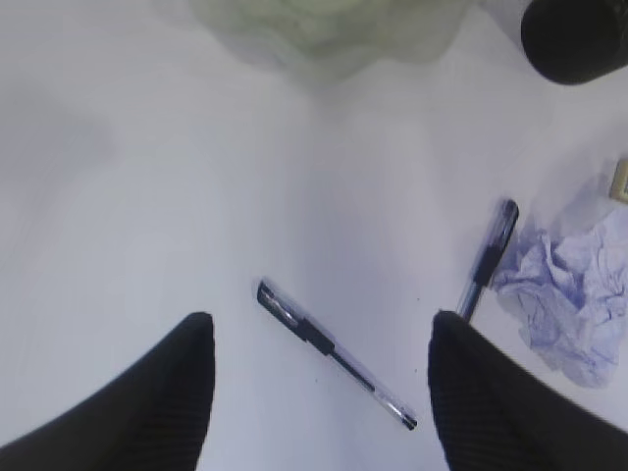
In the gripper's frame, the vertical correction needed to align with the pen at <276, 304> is 10.0 centimeters down.
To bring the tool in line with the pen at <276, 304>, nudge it left.
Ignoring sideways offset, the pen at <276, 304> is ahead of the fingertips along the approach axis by 18.6 centimeters.
